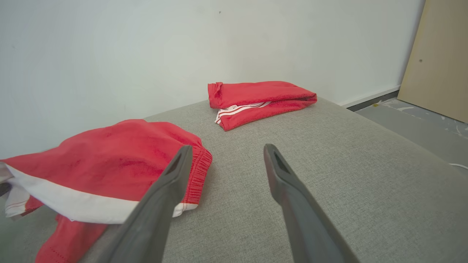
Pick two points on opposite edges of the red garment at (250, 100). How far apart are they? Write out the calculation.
Real size ≈ 19.5 cm
Edges: (213, 108), (307, 90)
Size in pixels = √((307 - 213)² + (108 - 90)²) = 96 px
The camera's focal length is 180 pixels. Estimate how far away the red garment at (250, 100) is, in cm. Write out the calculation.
Depth = focal length · real size / size in pixels = 180 · 19.5 / 96 = 36.6 cm
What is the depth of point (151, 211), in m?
0.065
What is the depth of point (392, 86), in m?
0.880
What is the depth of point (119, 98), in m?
0.557
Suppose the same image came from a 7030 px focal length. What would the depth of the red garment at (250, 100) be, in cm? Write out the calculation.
Depth = focal length · real size / size in pixels = 7030 · 19.5 / 96 = 1428.0 cm
